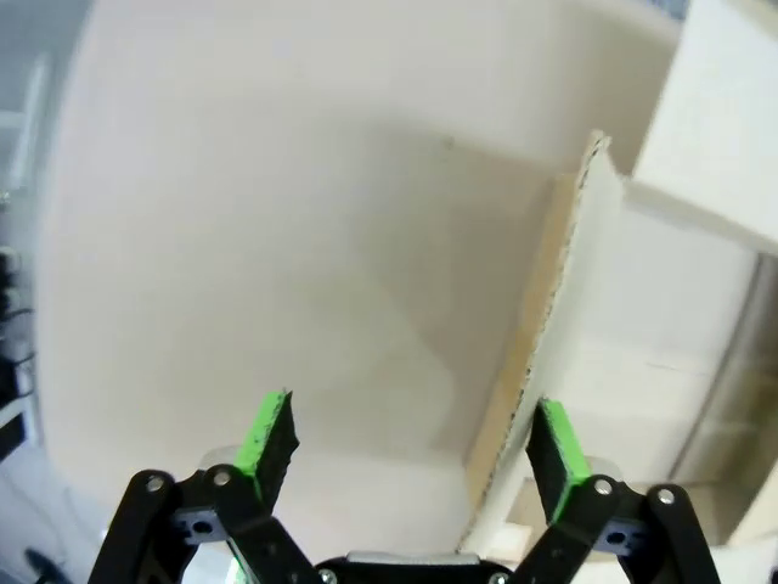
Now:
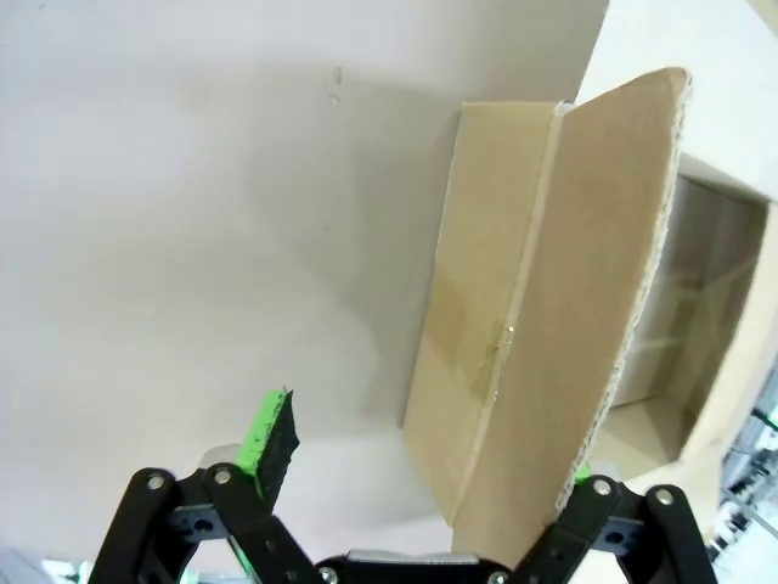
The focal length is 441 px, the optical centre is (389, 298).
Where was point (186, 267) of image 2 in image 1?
[300, 287]
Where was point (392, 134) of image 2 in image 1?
[490, 198]
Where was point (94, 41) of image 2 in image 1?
[241, 88]
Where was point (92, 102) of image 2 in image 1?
[237, 139]
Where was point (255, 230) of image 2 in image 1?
[364, 266]
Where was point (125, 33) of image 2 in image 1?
[269, 85]
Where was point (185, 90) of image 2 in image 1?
[316, 140]
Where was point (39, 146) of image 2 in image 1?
[188, 166]
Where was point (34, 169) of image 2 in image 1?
[181, 184]
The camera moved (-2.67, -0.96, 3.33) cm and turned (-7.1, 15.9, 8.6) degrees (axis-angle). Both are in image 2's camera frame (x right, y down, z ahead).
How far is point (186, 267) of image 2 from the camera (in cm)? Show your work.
Same point in image 1: (300, 287)
Lens distortion: too large to triangulate
Estimated depth: about 24.5 cm
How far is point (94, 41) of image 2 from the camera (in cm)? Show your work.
Same point in image 1: (241, 88)
Lens distortion: too large to triangulate
Estimated depth: about 17.6 cm
